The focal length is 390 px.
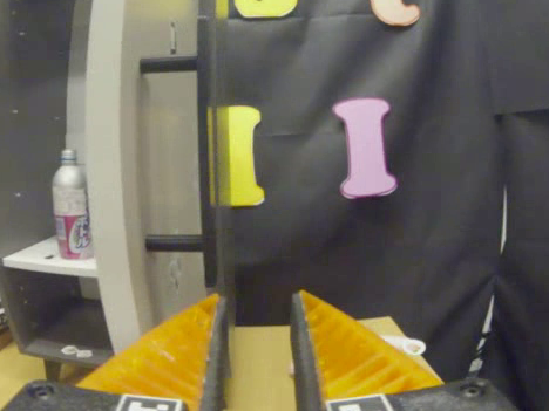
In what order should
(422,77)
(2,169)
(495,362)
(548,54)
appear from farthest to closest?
(495,362) > (422,77) > (548,54) > (2,169)

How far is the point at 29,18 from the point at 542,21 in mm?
1225

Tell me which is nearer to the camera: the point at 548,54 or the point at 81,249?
the point at 81,249

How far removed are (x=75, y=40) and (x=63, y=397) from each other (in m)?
0.90

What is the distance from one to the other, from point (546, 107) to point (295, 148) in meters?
0.72

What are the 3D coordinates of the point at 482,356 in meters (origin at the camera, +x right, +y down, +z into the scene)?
(0.797, 0.693, 1.187)

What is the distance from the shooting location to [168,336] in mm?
113

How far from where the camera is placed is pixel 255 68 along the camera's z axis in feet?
3.10

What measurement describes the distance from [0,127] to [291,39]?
78.3 cm

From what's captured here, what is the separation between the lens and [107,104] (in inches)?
5.31

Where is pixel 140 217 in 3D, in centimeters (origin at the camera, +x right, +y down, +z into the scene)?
(-6.4, 0.8, 17.2)

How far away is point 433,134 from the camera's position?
3.307 feet

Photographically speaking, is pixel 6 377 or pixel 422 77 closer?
pixel 6 377

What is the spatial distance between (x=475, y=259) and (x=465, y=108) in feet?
1.77

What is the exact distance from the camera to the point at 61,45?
657 mm

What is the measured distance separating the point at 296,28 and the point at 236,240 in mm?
694

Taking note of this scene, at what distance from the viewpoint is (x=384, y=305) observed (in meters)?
1.10

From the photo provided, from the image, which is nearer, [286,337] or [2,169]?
[2,169]

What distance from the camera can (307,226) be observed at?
3.367 ft

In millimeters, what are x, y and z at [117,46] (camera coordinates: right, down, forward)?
(-64, -72, 129)

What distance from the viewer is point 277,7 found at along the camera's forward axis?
909 millimetres

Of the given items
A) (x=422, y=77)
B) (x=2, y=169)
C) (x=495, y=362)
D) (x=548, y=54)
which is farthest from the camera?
(x=495, y=362)

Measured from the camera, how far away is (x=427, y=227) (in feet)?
3.46
